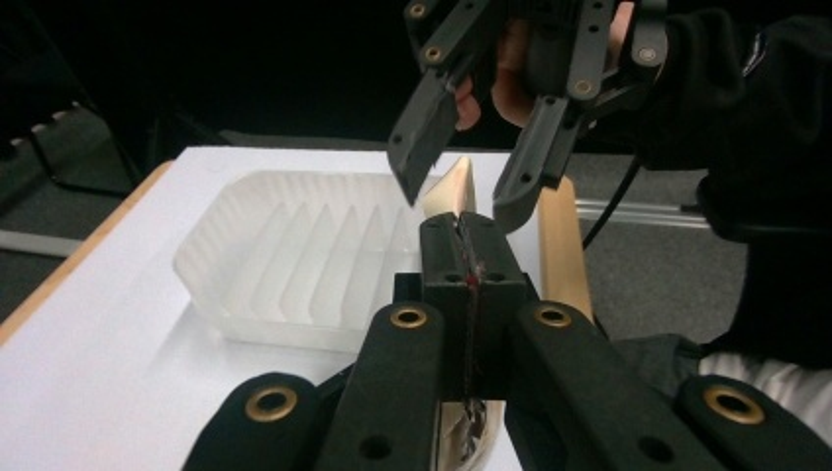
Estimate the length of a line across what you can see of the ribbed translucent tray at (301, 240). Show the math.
Physical span: about 16.4 cm
Edges: (295, 346), (301, 174)
Span in the image = sqrt((301 - 295)^2 + (346 - 174)^2) = 172 px
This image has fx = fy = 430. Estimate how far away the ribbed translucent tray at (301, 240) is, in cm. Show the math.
Distance = focal length * physical span / span in the image = 430 * 16.4 / 172 = 41.0 cm
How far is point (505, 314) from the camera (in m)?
0.079
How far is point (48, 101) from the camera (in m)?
2.049
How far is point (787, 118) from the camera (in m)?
0.256
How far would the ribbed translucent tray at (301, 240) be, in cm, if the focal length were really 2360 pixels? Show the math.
Distance = focal length * physical span / span in the image = 2360 * 16.4 / 172 = 225.0 cm
